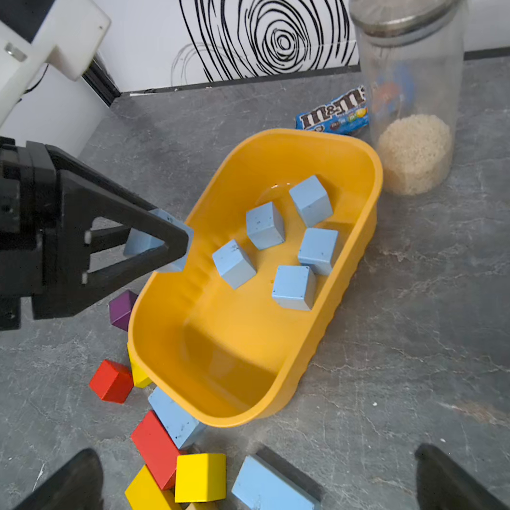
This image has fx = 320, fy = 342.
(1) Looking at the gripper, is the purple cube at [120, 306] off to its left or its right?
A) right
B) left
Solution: B) left
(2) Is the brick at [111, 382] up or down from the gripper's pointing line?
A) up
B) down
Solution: B) down
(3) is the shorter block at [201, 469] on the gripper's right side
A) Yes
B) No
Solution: B) No
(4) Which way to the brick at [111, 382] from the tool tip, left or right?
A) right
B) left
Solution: B) left
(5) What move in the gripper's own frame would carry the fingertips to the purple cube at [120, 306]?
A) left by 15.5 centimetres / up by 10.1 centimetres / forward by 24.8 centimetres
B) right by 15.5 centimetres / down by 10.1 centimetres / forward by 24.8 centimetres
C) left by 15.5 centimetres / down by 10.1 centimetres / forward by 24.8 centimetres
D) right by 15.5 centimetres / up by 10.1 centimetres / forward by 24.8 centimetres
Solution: C) left by 15.5 centimetres / down by 10.1 centimetres / forward by 24.8 centimetres
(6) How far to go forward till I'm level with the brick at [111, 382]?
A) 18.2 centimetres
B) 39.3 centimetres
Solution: A) 18.2 centimetres
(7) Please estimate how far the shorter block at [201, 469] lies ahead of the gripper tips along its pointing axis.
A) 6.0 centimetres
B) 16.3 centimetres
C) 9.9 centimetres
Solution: C) 9.9 centimetres
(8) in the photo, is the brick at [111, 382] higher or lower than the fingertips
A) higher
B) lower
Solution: A) higher
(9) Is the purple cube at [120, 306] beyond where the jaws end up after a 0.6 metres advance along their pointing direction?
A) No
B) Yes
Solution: A) No
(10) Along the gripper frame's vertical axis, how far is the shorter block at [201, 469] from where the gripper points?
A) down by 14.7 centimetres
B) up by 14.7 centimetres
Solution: A) down by 14.7 centimetres
